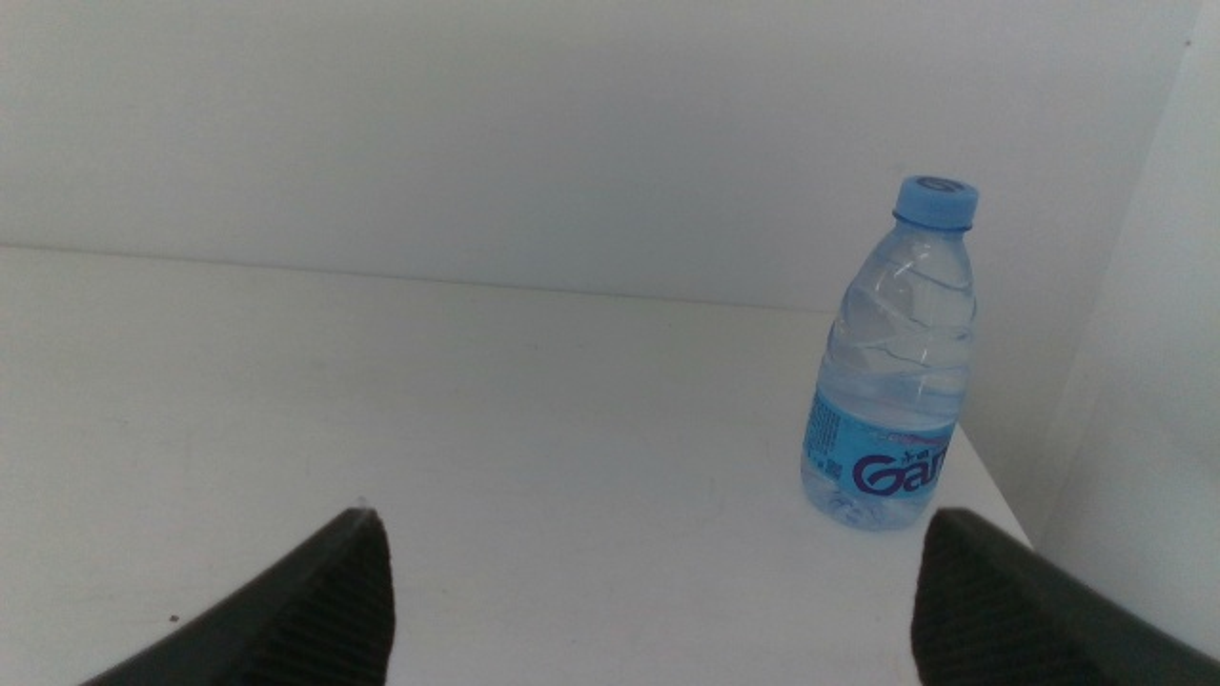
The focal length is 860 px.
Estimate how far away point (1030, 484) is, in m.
0.665
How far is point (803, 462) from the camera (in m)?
0.423
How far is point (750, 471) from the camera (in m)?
0.453
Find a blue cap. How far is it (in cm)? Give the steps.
Position in the image: (938, 201)
Edges: (900, 194), (972, 212)
Apparent size = sqrt((972 - 900)^2 + (212 - 194)^2) = 74 px
Physical size ≈ 2.8 cm
Distance from the camera = focal length * physical size / apparent size = 860 * 2.8 / 74 = 32.5 cm
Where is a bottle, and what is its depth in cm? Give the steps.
Position in the image: (900, 342)
Edges: (858, 527), (939, 180)
Apparent size = sqrt((939 - 858)^2 + (527 - 180)^2) = 356 px
Physical size ≈ 16.4 cm
Distance from the camera = focal length * physical size / apparent size = 860 * 16.4 / 356 = 39.6 cm
